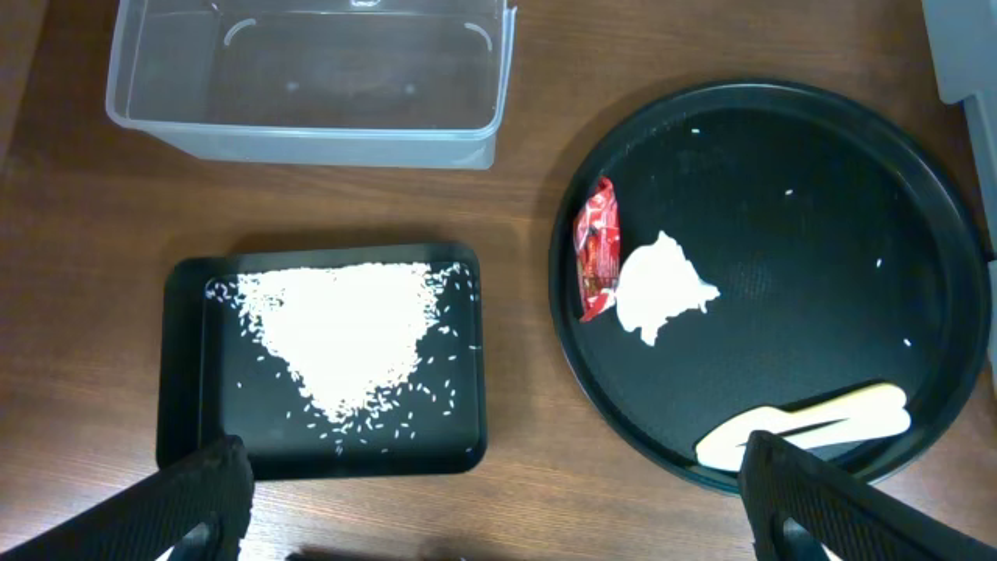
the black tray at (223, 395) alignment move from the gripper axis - Left 9.6 inches, down 8.4 inches.
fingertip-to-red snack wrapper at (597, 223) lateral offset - Right 3.2 inches.
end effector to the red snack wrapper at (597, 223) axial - 13.0 inches.
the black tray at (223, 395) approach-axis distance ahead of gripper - 11.1 inches.
